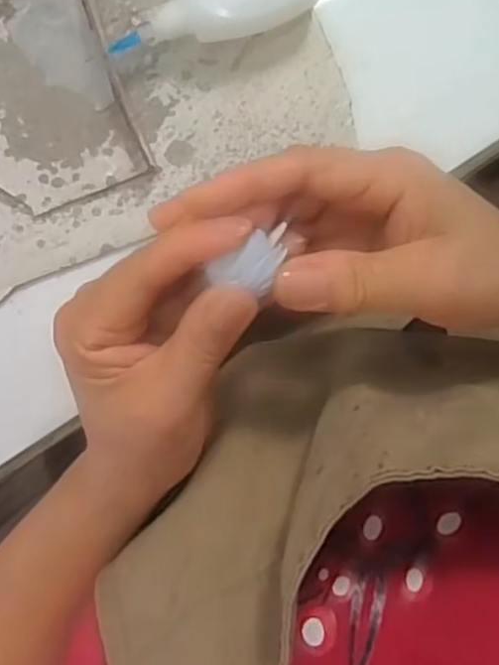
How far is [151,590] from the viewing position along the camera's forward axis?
26.1 centimetres

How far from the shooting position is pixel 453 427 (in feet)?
0.762

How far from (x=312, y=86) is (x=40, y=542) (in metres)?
0.247

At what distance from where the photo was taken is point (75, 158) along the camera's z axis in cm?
31.8

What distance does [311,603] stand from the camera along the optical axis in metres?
0.247

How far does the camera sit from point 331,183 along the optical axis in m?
0.221

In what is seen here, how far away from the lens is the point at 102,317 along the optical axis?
0.231 m

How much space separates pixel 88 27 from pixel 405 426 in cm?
23.4

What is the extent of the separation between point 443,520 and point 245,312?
3.95 inches

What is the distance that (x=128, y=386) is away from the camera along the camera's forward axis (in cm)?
24.1

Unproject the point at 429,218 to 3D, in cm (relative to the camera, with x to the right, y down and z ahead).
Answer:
(6.3, -4.1, 22.8)

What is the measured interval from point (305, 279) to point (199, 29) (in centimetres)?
14.6

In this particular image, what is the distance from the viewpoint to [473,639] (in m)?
0.229

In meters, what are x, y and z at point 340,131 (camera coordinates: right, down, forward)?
(0.047, -0.103, 0.321)

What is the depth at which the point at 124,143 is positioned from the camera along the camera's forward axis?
1.028 ft

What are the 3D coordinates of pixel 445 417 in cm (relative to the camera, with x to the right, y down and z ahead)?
(6.7, 2.7, 23.9)

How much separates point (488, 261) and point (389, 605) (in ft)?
0.393
